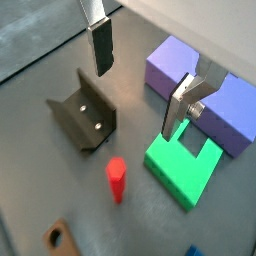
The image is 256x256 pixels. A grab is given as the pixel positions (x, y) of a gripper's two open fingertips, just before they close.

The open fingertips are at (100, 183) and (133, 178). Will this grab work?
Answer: Yes

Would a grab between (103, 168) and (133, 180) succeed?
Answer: Yes

